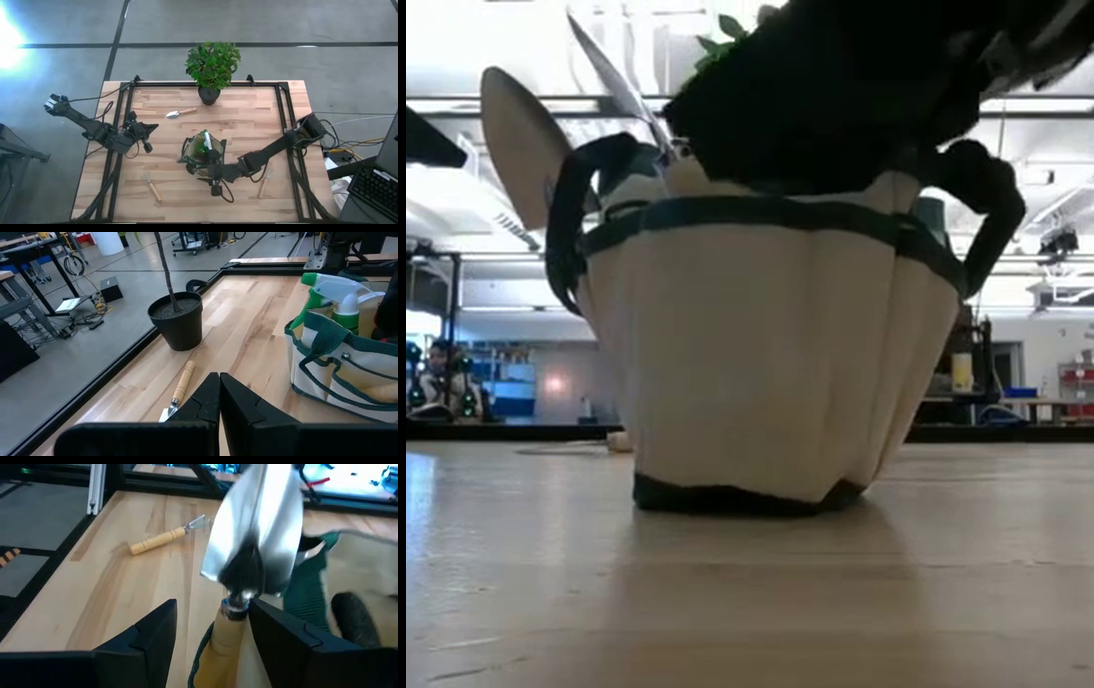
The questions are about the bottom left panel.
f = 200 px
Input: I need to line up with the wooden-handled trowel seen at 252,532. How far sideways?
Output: right: 1.5 centimetres
